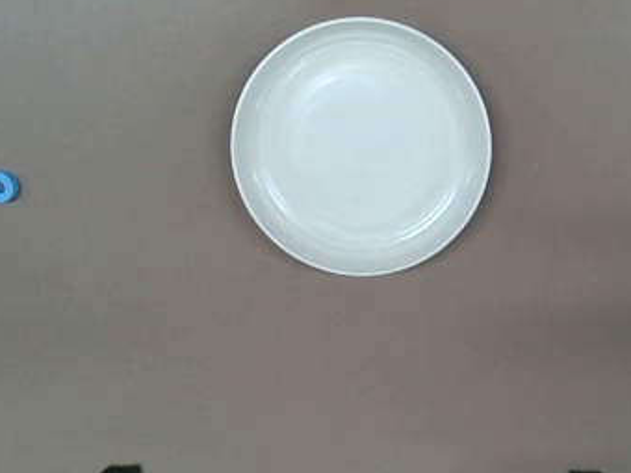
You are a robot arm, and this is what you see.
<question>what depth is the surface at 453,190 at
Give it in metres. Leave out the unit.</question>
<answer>0.561</answer>
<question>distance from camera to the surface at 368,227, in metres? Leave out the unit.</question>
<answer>0.583</answer>
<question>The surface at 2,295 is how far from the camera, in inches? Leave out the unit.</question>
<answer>25.2</answer>
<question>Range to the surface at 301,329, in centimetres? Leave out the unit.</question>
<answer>61.7</answer>
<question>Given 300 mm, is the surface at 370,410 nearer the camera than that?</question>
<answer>No.</answer>
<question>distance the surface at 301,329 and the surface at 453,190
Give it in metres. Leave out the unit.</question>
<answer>0.176</answer>
